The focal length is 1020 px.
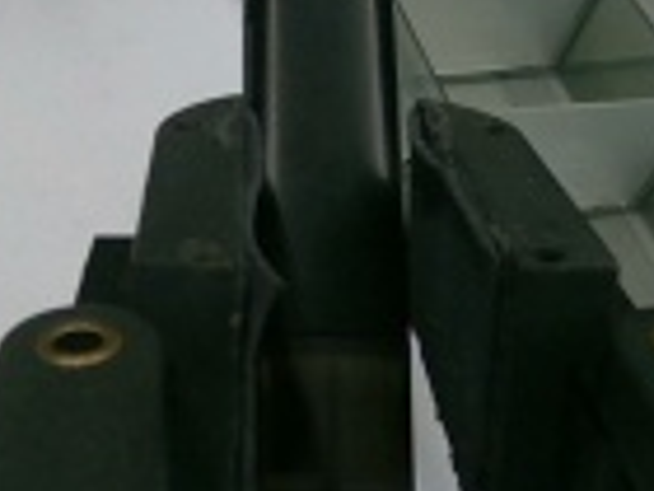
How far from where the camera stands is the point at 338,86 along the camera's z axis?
0.310 ft

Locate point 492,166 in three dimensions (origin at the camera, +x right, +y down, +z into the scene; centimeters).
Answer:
(1.4, -0.7, 8.8)

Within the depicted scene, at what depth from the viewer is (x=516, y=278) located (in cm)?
7.3

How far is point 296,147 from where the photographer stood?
92 mm

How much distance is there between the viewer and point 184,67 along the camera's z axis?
0.263 metres

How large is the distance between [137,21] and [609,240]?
135 mm

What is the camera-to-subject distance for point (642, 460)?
0.219 ft

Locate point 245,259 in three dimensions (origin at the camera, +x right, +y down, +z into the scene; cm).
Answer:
(-0.6, 0.1, 7.3)

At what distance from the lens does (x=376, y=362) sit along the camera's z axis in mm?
87

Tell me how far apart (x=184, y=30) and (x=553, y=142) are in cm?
10.4

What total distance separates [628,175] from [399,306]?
17.7cm

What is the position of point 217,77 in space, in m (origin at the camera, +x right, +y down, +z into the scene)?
(-0.029, -0.045, 0.265)

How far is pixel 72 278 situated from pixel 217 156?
0.468 ft

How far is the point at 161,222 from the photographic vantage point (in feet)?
0.252

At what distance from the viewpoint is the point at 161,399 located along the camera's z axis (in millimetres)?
65

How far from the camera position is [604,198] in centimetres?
25.7
